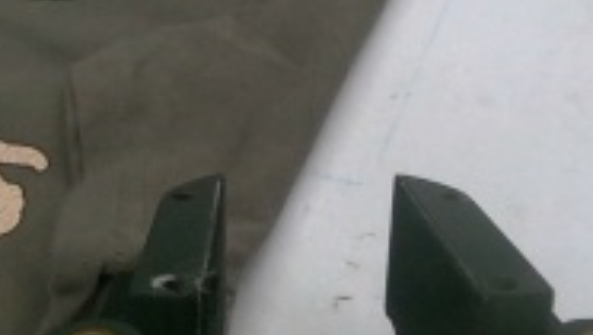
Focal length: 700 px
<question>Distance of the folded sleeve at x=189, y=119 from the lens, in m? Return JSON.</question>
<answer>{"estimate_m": 0.199}</answer>
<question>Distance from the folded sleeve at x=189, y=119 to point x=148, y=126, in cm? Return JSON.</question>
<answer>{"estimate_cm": 1.2}</answer>
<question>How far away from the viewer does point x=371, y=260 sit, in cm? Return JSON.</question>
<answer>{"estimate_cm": 16.4}</answer>
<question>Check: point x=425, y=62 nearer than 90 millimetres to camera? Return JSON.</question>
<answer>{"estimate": false}</answer>
